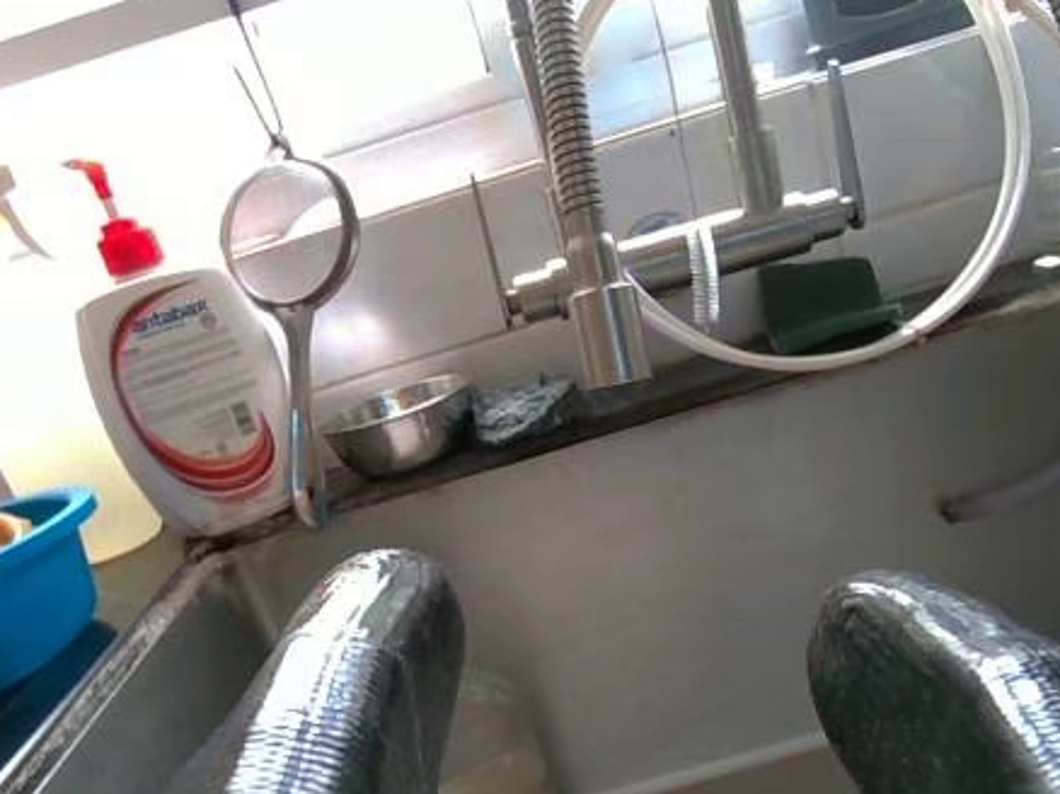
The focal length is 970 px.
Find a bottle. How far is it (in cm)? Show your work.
Location: (182, 364)
Edges: (134, 220), (236, 525)
Apparent size = √((236 - 134)² + (525 - 220)²) = 322 px
Actual size ≈ 16.2 cm
Depth = focal length · actual size / apparent size = 970 · 16.2 / 322 = 48.8 cm
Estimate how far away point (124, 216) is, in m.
0.488
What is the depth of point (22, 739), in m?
0.334
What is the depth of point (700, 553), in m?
0.541
